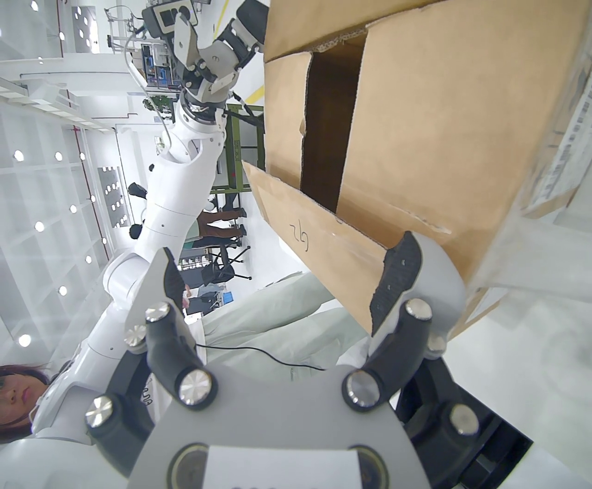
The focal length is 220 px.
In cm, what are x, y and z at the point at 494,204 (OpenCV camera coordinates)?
(8.6, -1.4, 8.6)

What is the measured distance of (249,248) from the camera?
3.405 metres

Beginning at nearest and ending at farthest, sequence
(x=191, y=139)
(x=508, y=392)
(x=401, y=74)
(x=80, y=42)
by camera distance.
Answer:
(x=401, y=74), (x=508, y=392), (x=191, y=139), (x=80, y=42)

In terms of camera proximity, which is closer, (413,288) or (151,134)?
(413,288)

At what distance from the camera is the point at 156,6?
0.245 meters

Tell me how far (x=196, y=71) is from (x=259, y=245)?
2.796 meters

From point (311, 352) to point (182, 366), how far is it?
2.540ft

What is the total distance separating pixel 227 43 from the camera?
10.69 inches

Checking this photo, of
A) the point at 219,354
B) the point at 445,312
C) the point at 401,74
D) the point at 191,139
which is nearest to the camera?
the point at 445,312

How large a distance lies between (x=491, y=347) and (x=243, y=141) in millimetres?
1896

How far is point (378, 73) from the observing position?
0.115 m

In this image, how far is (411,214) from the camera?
0.119m

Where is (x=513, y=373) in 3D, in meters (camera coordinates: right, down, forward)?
(0.263, 0.158, 0.229)

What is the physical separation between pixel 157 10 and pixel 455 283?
0.410 metres

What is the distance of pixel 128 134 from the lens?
5.616 metres

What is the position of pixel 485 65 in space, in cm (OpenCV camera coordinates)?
(7.7, -6.8, 7.6)

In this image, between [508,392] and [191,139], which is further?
[191,139]

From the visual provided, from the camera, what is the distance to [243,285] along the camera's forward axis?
157.91 inches

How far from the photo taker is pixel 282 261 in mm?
2405

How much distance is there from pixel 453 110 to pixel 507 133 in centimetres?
2.4

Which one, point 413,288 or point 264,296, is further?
point 264,296

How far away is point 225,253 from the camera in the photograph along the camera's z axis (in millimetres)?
3493

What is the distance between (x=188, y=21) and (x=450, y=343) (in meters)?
0.487
